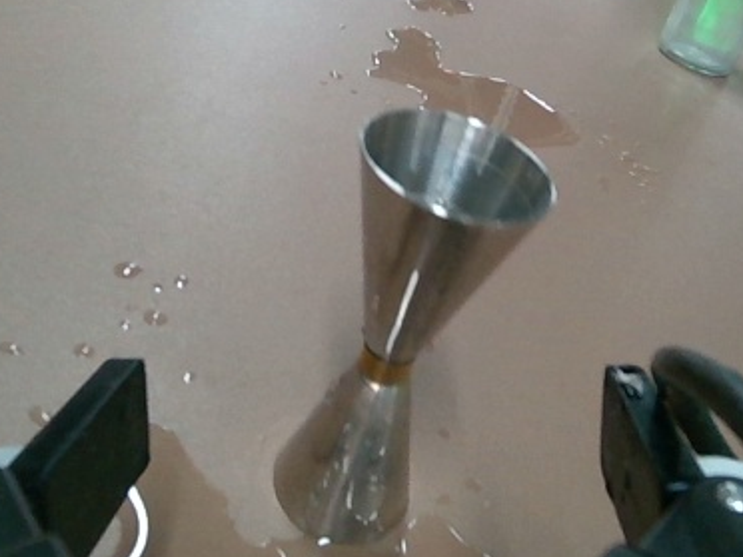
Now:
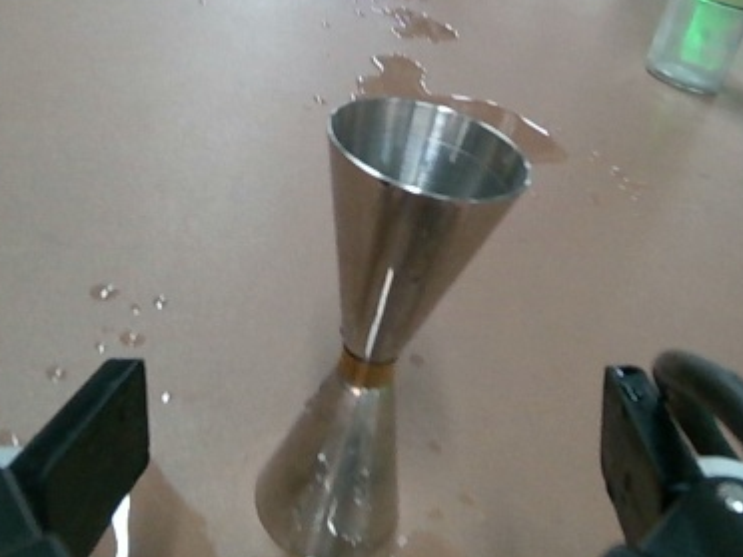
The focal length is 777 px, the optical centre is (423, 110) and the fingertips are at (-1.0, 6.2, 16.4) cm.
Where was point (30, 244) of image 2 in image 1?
[56, 219]
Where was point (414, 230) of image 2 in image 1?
[439, 246]
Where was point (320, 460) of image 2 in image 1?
[338, 449]
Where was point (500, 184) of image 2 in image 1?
[525, 202]
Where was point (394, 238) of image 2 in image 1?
[419, 251]
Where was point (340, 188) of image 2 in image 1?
[369, 202]
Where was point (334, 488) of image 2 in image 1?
[350, 475]
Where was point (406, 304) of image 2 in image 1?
[426, 310]
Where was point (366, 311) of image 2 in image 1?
[388, 314]
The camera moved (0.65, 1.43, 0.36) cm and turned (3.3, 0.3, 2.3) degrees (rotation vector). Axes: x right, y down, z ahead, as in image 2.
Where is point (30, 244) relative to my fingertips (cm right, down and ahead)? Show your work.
In image 1: (56, 219)
Lens distortion: small
Without the rotation = (56, 219) rotated by (-3.3, -0.3, -2.3) degrees = (53, 280)
Parallax in y = 280 - 244 = 36 px
Pixels from centre = 280 - 110 = 170 px
Depth = (focal length × move down - pixels from centre × move ahead) / parallax = (777 × 1.43 - 170 × 0.36) / 36 = (1111.11 - 61.2) / 36 = 1049.91 / 36 = 29.2 cm
Right of the camera = (x - centre x) × depth / focal length = (30 - 423) × 29.2 / 777 = -14.8 cm
Down from the camera = (y - centre y) × depth / focal length = (244 - 110) × 29.2 / 777 = 5.0 cm
Offset = (right, down, depth) - fingertips = (-14.8, 5.0, 29.2) - (-1.0, 6.2, 16.4) = (-13.8, -1.2, 12.8) cm
Between the fingers? no
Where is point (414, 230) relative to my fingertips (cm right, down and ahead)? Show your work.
In image 1: (439, 246)
Lens distortion: small
Without the rotation = (439, 246) rotated by (-3.3, -0.3, -2.3) degrees = (442, 292)
Parallax in y = 292 - 230 = 62 px
Pixels from centre = 292 - 110 = 182 px
Depth = (focal length × move down - pixels from centre × move ahead) / parallax = (777 × 1.43 - 182 × 0.36) / 62 = (1111.11 - 65.52) / 62 = 1045.59 / 62 = 16.9 cm
Right of the camera = (x - centre x) × depth / focal length = (414 - 423) × 16.9 / 777 = -0.2 cm
Down from the camera = (y - centre y) × depth / focal length = (230 - 110) × 16.9 / 777 = 2.6 cm
Offset = (right, down, depth) - fingertips = (-0.2, 2.6, 16.9) - (-1.0, 6.2, 16.4) = (0.8, -3.6, 0.5) cm
Between the fingers? no
